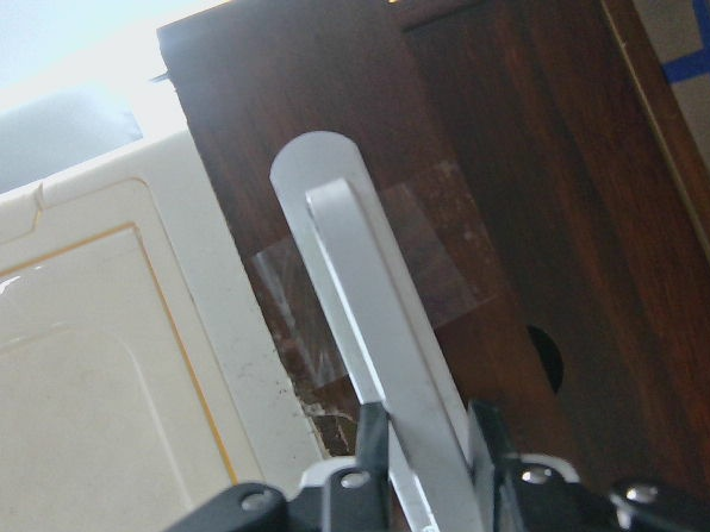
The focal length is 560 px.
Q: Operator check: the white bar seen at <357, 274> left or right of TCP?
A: Left.
